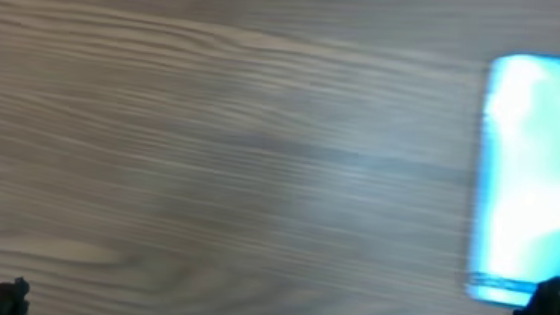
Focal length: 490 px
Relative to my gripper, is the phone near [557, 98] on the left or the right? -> Right
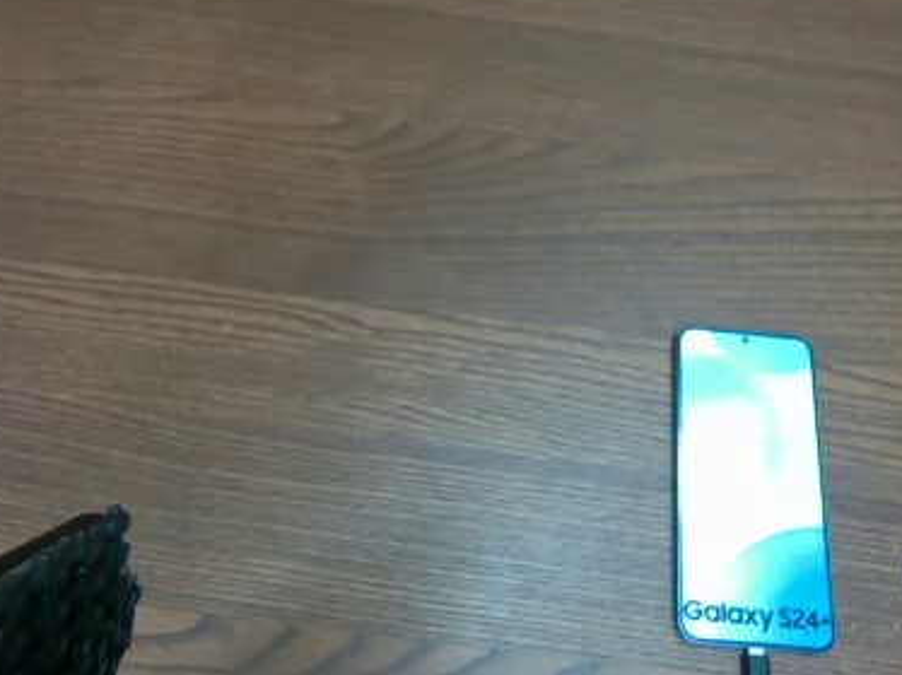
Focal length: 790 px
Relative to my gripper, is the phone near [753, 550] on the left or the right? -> Right
